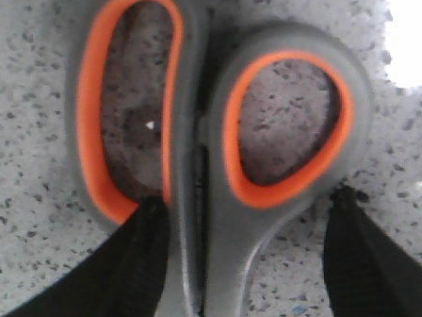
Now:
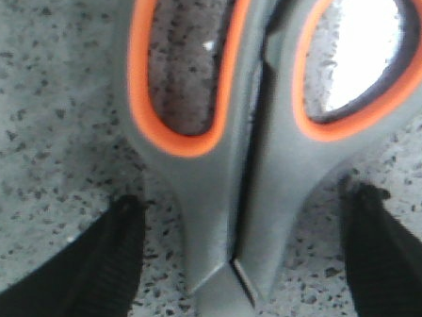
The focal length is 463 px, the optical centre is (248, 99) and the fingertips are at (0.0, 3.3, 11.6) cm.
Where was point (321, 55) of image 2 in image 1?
[252, 121]
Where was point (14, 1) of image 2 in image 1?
out of view
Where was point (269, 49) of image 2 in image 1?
[200, 131]
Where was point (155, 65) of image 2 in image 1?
[108, 148]
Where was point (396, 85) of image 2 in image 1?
[324, 147]
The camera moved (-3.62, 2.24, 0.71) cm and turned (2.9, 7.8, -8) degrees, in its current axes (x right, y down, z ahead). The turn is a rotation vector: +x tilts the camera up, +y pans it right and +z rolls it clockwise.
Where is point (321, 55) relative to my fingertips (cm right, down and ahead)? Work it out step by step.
Same point in image 1: (252, 121)
Lens distortion: small
Corrected for the turn = (252, 121) rotated by (-2.9, -7.8, 8) degrees = (184, 141)
Parallax in x = 184 − 321 = -137 px
Pixels from centre = 184 − 248 = -64 px
Depth = (focal length × move right − pixels from centre × move ahead) ÷ parallax = (463 × (-3.62) − (-64) × 0.71) ÷ (-137) = (-1676.06 − (-45.44)) ÷ (-137) = -1630.62 ÷ (-137) = 11.9 cm
Right of the camera = (x − centre x) × depth ÷ focal length = (321 − 248) × 11.9 ÷ 463 = 1.9 cm
Down from the camera = (y − centre y) × depth ÷ focal length = (55 − 99) × 11.9 ÷ 463 = -1.1 cm
From the fingertips = (right, down, depth) − fingertips = (1.9, -1.1, 11.9) − (0.0, 3.3, 11.6) = (1.9, -4.4, 0.3) cm
Is that point where the fingertips would close? no
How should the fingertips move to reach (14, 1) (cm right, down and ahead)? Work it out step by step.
Same point in image 1: out of view, so can't triangulate
Depth ≈ 11.8 cm
Right of the camera = (x − centre x) × depth ÷ focal length = (14 − 248) × 11.8 ÷ 463 = -6.0 cm
Down from the camera = (y − centre y) × depth ÷ focal length = (1 − 99) × 11.8 ÷ 463 = -2.5 cm
From the fingertips = (right, down, depth) − fingertips = (-6.0, -2.5, 11.8) − (0.0, 3.3, 11.6) = (-6.0, -5.8, 0.2) cm
Is that point where the fingertips would close? no
